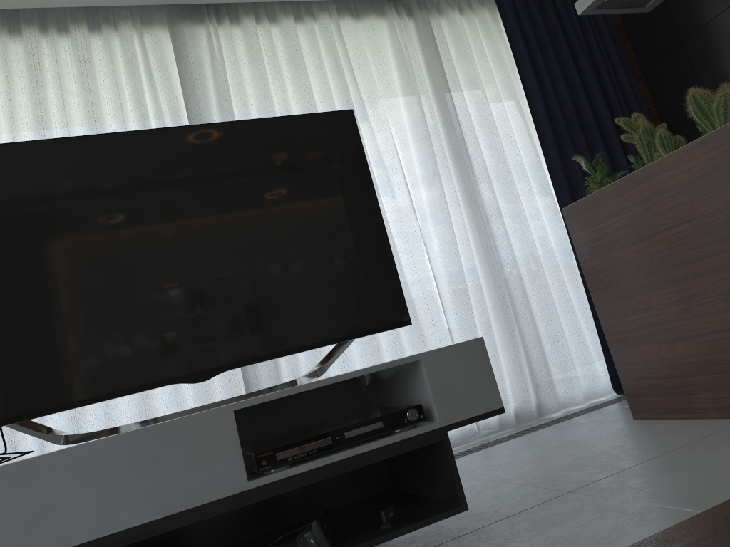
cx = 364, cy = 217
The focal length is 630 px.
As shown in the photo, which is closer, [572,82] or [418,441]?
[418,441]

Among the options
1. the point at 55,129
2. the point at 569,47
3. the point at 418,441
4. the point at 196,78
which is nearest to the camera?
the point at 418,441

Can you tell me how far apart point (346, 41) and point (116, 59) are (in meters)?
1.28

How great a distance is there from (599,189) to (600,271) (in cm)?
36

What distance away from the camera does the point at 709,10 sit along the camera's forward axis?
3723 millimetres

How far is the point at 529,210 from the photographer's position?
378 cm

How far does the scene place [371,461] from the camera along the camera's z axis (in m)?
1.49

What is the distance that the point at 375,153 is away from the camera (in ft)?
11.5

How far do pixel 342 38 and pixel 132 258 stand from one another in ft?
7.69

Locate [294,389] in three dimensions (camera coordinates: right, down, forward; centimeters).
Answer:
(-17, 41, 148)

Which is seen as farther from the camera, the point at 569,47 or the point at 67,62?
the point at 569,47

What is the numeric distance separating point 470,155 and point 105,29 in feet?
6.95

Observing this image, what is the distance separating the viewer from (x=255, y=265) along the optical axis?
69.0 inches

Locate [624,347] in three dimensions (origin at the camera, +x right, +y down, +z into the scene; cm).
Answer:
(111, 56, 268)

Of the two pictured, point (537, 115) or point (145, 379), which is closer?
point (145, 379)

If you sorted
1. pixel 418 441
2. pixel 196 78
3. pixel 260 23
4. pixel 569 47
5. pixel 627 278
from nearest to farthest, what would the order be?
pixel 418 441 → pixel 627 278 → pixel 196 78 → pixel 260 23 → pixel 569 47

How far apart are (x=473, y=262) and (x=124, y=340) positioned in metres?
2.27

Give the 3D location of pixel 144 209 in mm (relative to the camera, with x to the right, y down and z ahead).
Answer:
(-596, -22, 1701)

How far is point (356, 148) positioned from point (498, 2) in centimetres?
263

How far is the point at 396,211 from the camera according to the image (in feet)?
11.3

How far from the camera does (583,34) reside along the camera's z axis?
430 cm

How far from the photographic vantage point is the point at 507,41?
4.11 metres

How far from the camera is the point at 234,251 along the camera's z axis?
5.73 feet
